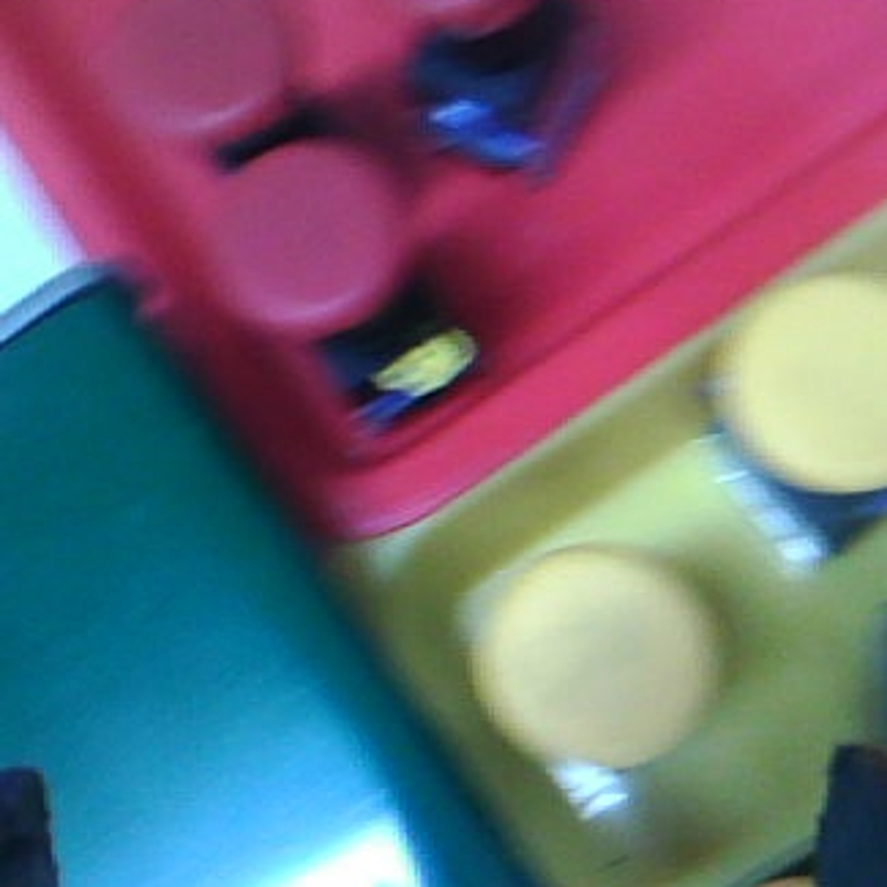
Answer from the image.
**hmm, the red tray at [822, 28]... left of my hand or right?**
Right.

**Give the vertical distance between the gripper's pointing direction and the red tray in the hand-mounted camera view.**
62mm up.

**The red tray: how far in front of the fingers, along the direction the hand points?**
236mm.

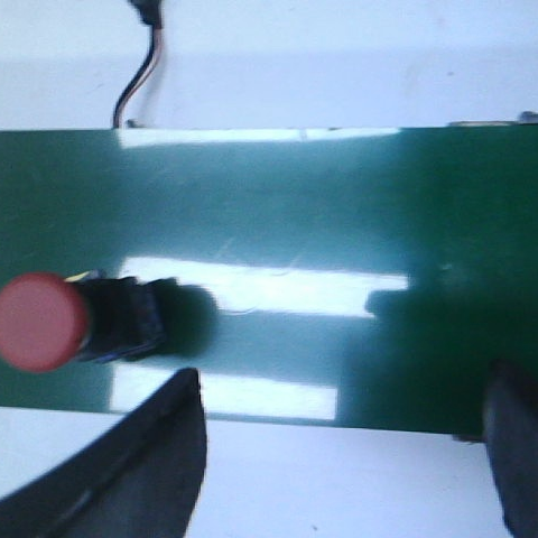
**hmm, the red button... left of my hand or right?**
Left.

**The red button: how far in front of the fingers, along the direction the hand points?**
48mm.

